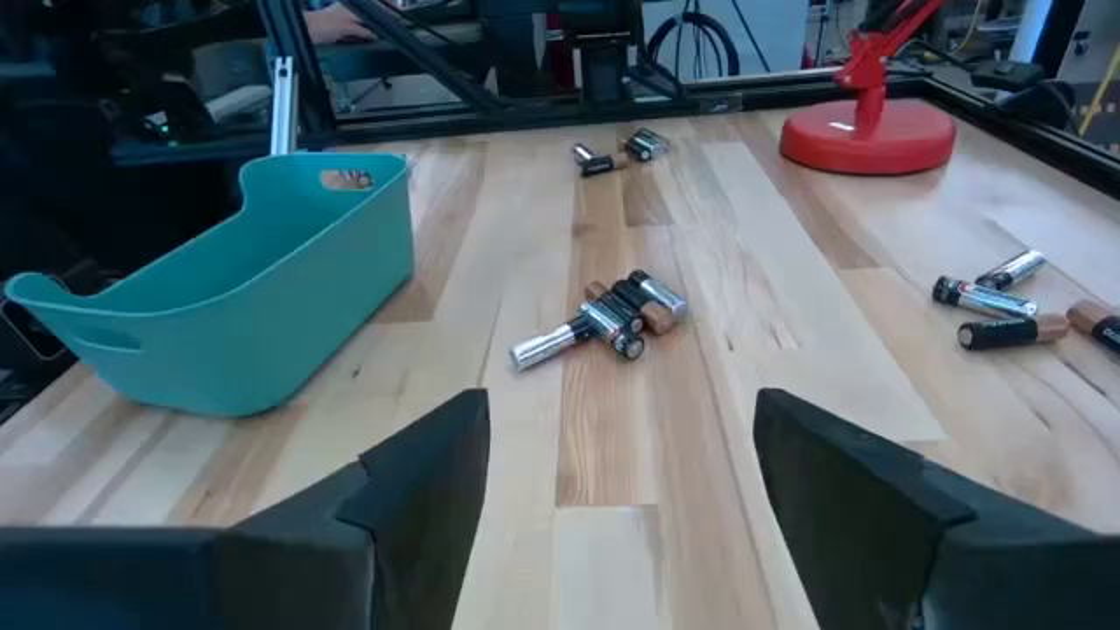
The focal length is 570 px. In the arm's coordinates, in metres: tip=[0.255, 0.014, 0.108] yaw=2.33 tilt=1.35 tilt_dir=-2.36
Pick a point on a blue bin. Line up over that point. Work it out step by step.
Blue bin: at (212, 331)
Going straight down, the gripper lands: below the picture
Offset right in the picture ≈ -0.182 m
Offset up in the picture ≈ 0.133 m
Picture right, in the arm's axes = (cos(yaw), sin(yaw)) = (cos(2.33), sin(2.33)) = (-0.688, 0.725)
Picture up, in the arm's axes = (-sin(yaw), cos(yaw)) = (-0.725, -0.688)
Move = offset right * picture right + offset up * picture up = -0.182 * (-0.688, 0.725) + 0.133 * (-0.725, -0.688) = (0.029, -0.223) m
New position = tip + move = (0.255, 0.014) + (0.029, -0.223) = (0.284, -0.209) m
Distance to move = sqrt(0.029^2 + (-0.223)^2) = 0.225 m
Lined up to begin with (within 0.02 m)? 0.225 >= 0.02, so no
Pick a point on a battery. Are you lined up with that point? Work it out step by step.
Battery: at (963, 294)
Going straight down, the gripper lands: below the picture
Offset right in the picture ≈ 0.204 m
Offset up in the picture ≈ 0.195 m
Picture right, in the arm's axes = (cos(yaw), sin(yaw)) = (cos(2.33), sin(2.33)) = (-0.688, 0.725)
Picture up, in the arm's axes = (-sin(yaw), cos(yaw)) = (-0.725, -0.688)
Move = offset right * picture right + offset up * picture up = 0.204 * (-0.688, 0.725) + 0.195 * (-0.725, -0.688) = (-0.282, 0.014) m
New position = tip + move = (0.255, 0.014) + (-0.282, 0.014) = (-0.027, 0.028) m
Distance to move = sqrt((-0.282)^2 + 0.014^2) = 0.282 m
Lined up (within 0.02 m)? 0.282 >= 0.02, so no
